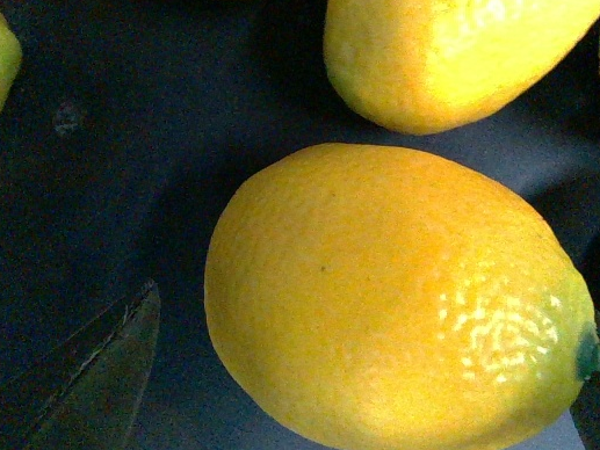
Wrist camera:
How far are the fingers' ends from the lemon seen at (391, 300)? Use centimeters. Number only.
2.6
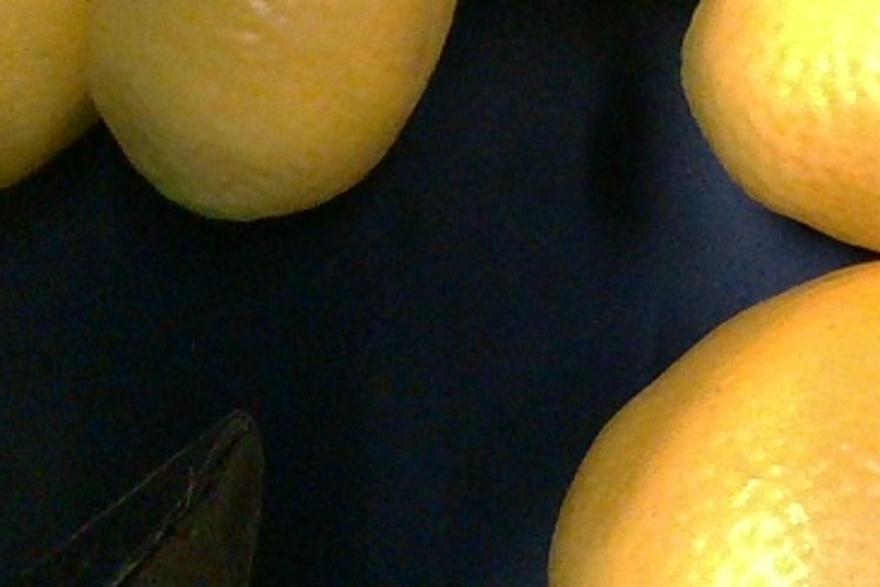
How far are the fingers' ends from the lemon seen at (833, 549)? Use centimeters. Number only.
2.1
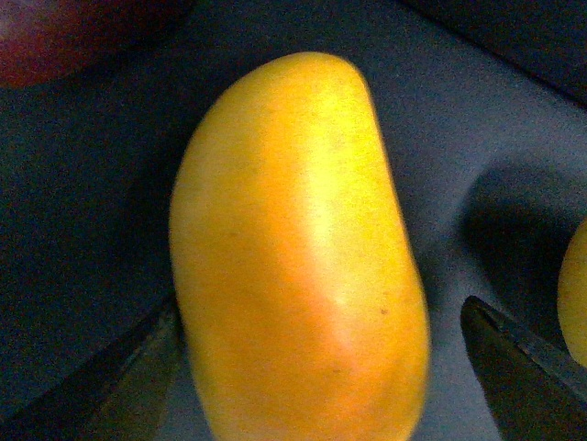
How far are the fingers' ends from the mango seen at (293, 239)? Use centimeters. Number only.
3.7
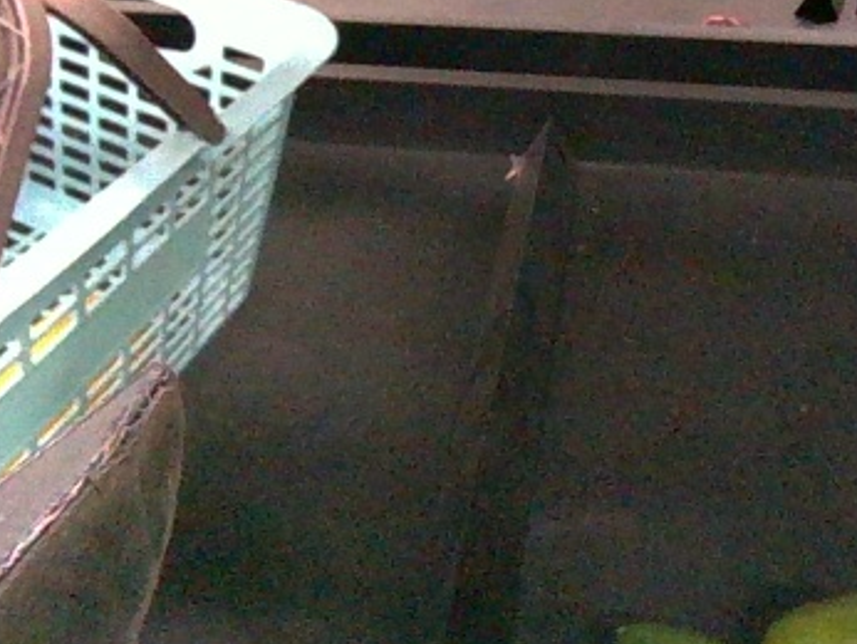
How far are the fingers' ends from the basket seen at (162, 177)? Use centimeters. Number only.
31.1
